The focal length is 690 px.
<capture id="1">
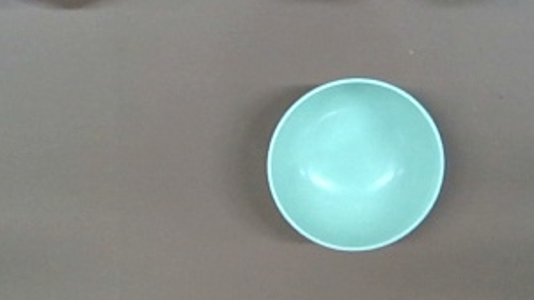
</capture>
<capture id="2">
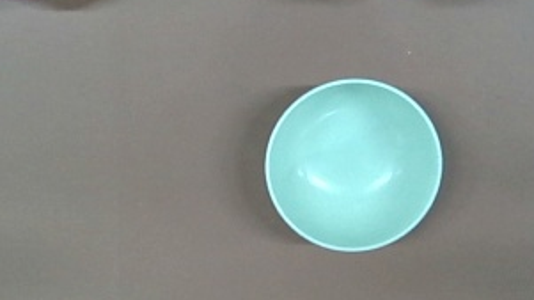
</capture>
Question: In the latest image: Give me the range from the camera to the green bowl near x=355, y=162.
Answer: Approx. 0.574 metres.

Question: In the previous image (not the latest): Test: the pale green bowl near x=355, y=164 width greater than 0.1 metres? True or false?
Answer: True.

